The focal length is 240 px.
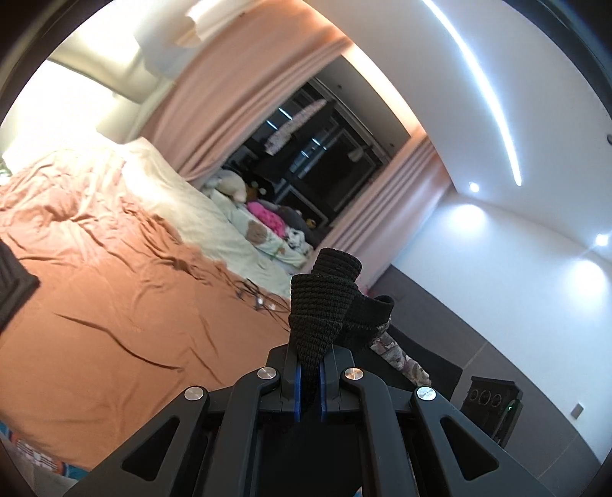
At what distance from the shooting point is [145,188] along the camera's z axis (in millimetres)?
902

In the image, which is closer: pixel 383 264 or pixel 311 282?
pixel 311 282

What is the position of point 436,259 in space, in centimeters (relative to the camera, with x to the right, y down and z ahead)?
(120.8, -4.7, 196.5)

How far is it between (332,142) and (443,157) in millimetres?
1322

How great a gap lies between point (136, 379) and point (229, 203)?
150.7 cm

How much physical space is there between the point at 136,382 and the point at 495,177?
91.76 inches

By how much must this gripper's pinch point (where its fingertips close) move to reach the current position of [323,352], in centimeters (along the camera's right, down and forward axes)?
(0.7, 0.1, -3.9)

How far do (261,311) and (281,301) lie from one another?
10.60 inches

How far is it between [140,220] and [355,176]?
254.7 centimetres

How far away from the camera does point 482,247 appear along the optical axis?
5.429 ft

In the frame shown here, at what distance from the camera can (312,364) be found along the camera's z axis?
0.296 ft

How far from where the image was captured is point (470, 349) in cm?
132.7

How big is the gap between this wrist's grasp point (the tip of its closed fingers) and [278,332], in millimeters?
897

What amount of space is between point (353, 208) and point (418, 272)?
0.856 meters

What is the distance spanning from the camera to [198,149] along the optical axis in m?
1.370

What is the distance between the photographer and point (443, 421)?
2.03 inches

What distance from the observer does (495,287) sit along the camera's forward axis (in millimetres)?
1414

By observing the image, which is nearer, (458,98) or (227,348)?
(227,348)

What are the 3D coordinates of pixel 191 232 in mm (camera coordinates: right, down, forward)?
(-552, -154, 1026)

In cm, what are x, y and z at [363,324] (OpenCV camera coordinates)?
(2.9, 3.0, 11.3)

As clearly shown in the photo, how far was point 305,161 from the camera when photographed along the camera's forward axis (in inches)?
101.00

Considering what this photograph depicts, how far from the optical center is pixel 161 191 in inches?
39.51

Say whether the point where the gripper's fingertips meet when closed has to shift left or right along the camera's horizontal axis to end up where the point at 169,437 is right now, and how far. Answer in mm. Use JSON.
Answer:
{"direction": "left", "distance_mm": 40}

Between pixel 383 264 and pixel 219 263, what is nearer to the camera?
pixel 219 263

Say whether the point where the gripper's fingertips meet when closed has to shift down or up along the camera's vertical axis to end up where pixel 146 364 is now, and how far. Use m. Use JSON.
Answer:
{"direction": "down", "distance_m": 0.189}

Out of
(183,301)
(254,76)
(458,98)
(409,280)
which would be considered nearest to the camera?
(183,301)

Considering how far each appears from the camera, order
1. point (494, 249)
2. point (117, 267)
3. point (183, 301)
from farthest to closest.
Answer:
point (494, 249)
point (183, 301)
point (117, 267)
